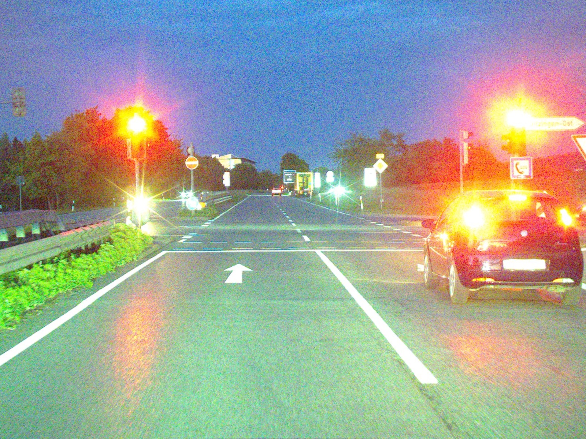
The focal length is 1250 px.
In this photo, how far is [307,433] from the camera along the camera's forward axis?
25.6ft

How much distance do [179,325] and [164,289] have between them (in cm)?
466

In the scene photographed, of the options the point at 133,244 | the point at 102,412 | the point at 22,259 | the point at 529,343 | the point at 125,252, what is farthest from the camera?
the point at 133,244

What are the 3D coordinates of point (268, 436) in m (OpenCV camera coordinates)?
(-0.15, 1.32, 7.67)

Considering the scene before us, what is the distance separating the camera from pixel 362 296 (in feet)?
56.8

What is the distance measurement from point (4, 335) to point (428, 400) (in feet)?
17.8

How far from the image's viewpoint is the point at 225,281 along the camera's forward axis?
65.3 feet

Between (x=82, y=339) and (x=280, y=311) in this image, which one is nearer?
(x=82, y=339)

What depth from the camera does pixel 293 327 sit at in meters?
13.7

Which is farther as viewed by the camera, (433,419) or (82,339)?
(82,339)

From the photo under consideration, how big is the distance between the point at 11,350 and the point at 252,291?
21.9 feet

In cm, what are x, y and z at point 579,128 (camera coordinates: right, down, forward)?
(967, -305, 4252)

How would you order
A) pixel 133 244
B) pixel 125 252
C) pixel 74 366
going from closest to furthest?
1. pixel 74 366
2. pixel 125 252
3. pixel 133 244

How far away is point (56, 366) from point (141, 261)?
14279mm

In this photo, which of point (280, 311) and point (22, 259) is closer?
point (280, 311)

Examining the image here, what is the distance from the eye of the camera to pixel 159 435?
772 cm

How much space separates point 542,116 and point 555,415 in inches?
1378

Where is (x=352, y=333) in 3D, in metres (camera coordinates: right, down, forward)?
(0.62, 1.17, 13.01)

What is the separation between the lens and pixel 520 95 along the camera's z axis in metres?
34.8

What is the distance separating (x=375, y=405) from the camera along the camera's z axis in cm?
874

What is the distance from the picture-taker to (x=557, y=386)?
9.73 metres

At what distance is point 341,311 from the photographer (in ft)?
50.5

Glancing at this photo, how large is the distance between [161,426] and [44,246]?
33.6 ft
